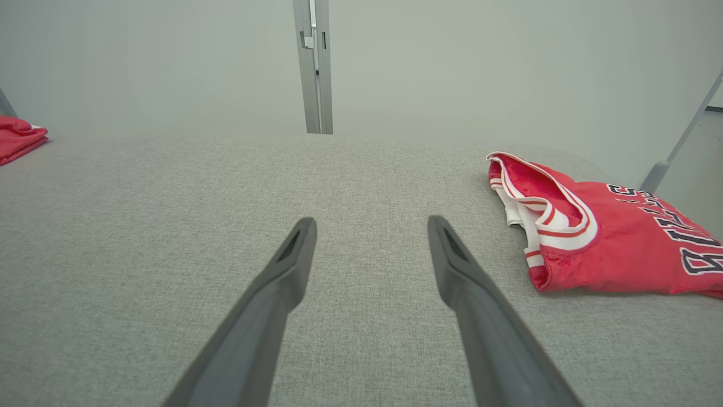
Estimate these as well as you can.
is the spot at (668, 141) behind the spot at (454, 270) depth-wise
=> Yes
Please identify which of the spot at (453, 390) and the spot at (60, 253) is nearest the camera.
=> The spot at (453, 390)
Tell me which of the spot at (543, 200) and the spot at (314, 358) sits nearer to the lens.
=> The spot at (314, 358)
